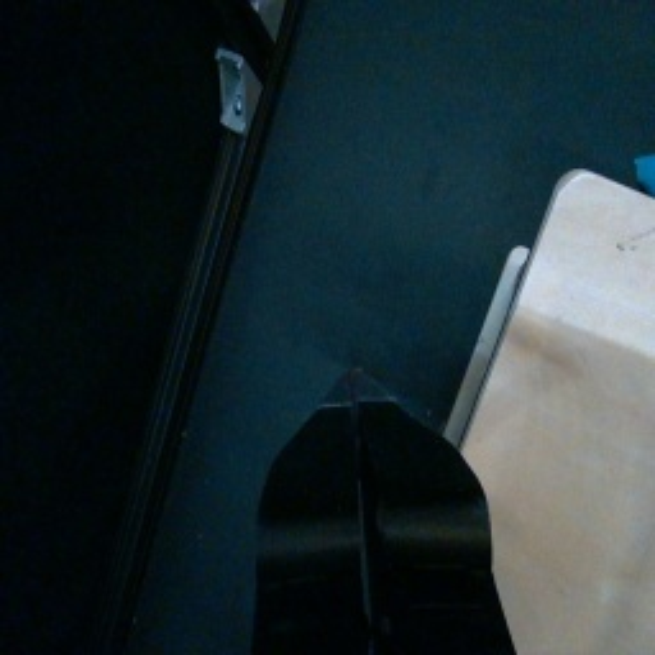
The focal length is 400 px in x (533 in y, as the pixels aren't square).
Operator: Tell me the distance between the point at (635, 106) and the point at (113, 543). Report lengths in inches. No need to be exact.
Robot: 16
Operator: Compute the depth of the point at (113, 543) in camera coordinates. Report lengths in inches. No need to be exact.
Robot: 12
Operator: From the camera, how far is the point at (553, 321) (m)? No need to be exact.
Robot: 0.13
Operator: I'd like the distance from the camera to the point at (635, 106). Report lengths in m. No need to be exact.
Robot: 0.23
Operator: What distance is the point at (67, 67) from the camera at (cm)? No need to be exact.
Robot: 18
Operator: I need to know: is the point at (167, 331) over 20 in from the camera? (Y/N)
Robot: N
